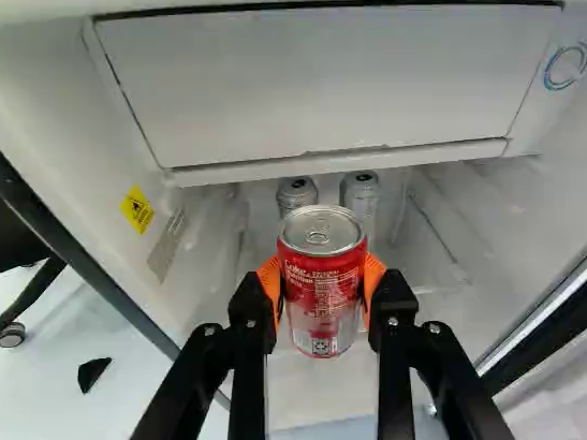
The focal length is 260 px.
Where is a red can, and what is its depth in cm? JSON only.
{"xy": [323, 240], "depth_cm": 15.5}
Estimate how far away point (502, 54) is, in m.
0.196
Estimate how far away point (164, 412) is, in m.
0.088
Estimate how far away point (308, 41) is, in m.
0.171
